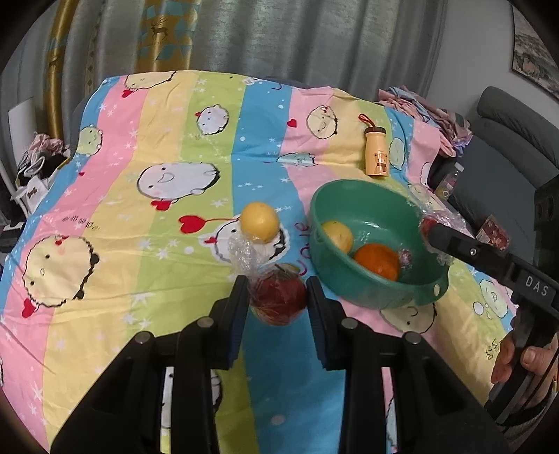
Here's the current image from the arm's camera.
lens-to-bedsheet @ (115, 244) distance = 230 mm
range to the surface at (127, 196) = 307 mm
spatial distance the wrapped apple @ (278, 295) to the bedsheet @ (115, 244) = 258 mm
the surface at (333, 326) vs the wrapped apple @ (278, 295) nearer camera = the surface at (333, 326)
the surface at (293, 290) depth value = 107 mm
